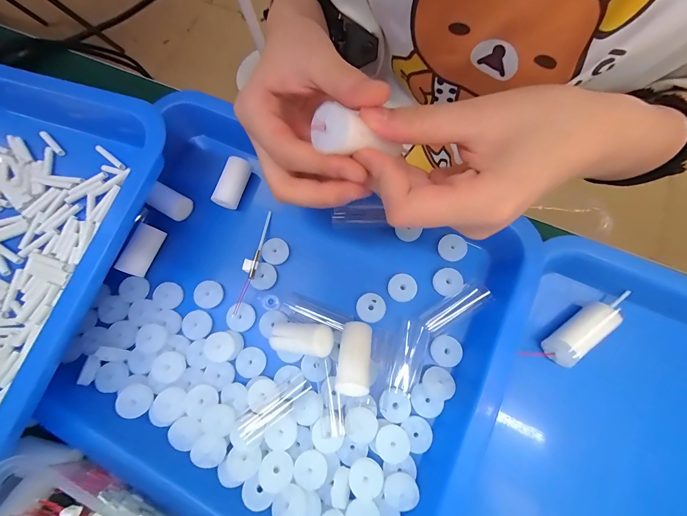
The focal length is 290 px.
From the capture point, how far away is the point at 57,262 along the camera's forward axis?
20.2 centimetres

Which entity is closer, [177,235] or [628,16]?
[628,16]

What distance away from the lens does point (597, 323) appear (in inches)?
7.61

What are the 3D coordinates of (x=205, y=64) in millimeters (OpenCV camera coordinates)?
(-677, -950, 1413)

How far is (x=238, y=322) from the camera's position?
0.216 m

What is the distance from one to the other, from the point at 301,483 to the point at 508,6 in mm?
332

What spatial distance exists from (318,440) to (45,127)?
1.090 ft

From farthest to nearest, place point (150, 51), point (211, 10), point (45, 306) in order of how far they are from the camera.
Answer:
1. point (211, 10)
2. point (150, 51)
3. point (45, 306)

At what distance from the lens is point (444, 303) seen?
0.686 ft

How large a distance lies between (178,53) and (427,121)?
5.535 ft

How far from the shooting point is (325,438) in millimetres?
186

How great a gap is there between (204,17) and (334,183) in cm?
176.6

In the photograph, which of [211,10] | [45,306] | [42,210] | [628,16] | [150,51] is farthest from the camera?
[211,10]

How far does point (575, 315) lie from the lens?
0.204 metres

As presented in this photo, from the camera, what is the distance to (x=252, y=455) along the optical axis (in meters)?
0.184

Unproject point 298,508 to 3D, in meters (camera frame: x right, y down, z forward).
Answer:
(-0.027, 0.151, 0.174)

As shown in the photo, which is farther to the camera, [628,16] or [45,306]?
[45,306]

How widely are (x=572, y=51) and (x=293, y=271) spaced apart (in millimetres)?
242

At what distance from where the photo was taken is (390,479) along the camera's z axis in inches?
7.11

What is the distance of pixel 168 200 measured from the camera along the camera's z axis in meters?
0.229

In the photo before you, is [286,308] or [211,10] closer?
[286,308]

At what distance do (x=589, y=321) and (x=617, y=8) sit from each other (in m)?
0.186

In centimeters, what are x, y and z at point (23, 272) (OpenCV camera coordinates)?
(-22.7, 1.0, 20.4)
